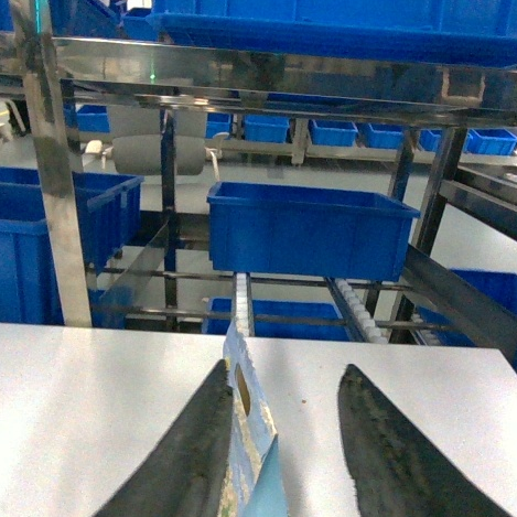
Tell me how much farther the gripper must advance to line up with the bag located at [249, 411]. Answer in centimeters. 14.5
